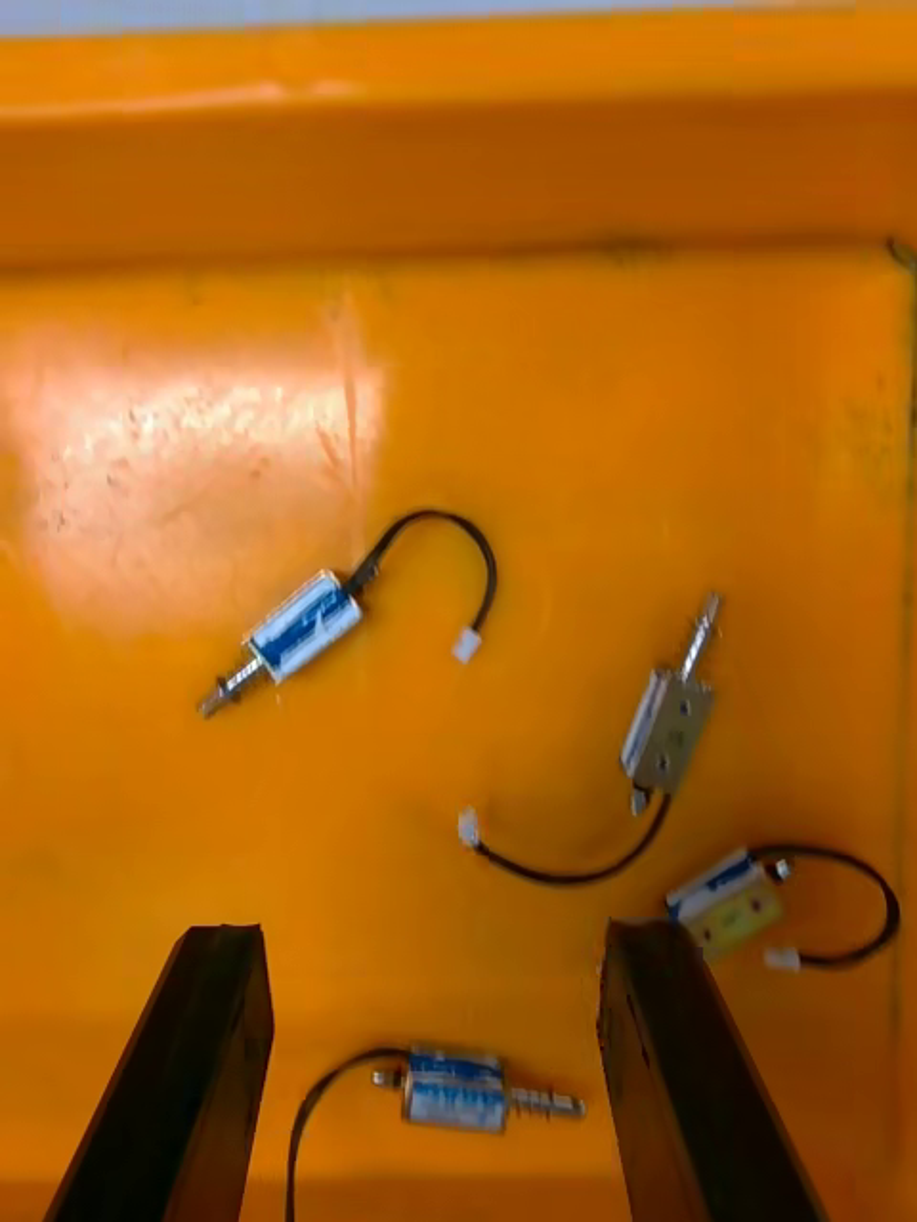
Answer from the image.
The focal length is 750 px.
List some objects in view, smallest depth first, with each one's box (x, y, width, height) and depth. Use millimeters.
small metal solenoid: [621, 592, 101, 223], 193 mm
small metal solenoid: [199, 508, 298, 210], 196 mm
small metal solenoid: [373, 1048, 213, 86], 206 mm

